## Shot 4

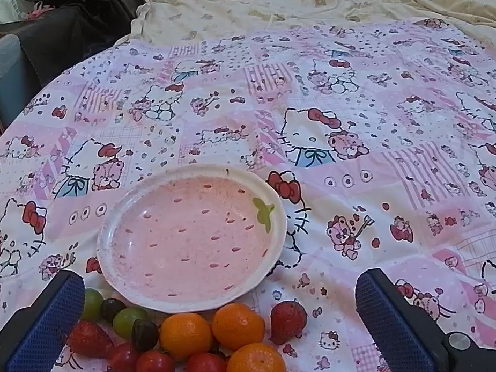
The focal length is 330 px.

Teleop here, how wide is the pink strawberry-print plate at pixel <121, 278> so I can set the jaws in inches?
7.8
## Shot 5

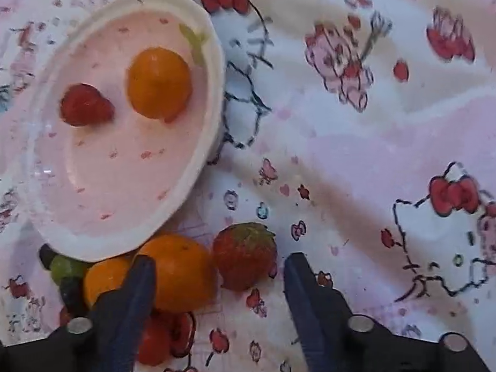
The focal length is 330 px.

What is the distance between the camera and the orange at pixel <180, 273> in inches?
6.2
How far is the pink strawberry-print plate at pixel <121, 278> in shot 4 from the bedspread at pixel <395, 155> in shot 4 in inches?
13.7
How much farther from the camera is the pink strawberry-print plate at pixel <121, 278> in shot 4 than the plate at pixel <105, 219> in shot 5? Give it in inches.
3.4
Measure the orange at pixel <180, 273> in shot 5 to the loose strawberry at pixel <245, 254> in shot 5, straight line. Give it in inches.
1.4
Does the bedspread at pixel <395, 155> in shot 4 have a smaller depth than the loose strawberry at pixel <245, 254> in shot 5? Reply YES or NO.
NO
